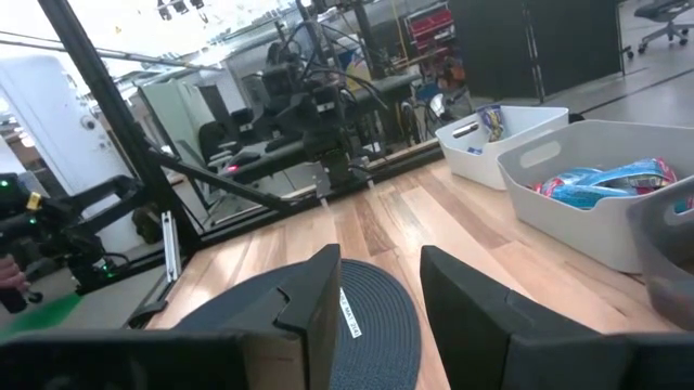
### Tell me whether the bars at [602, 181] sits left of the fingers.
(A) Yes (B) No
(B)

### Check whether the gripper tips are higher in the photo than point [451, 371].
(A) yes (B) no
(A)

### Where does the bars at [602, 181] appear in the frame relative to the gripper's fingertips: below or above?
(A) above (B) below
(A)

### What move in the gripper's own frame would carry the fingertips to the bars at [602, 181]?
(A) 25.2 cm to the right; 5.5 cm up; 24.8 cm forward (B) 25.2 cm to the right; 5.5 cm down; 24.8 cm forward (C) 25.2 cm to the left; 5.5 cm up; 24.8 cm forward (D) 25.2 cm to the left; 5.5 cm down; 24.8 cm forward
(B)

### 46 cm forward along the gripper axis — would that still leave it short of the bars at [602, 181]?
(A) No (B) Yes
(A)

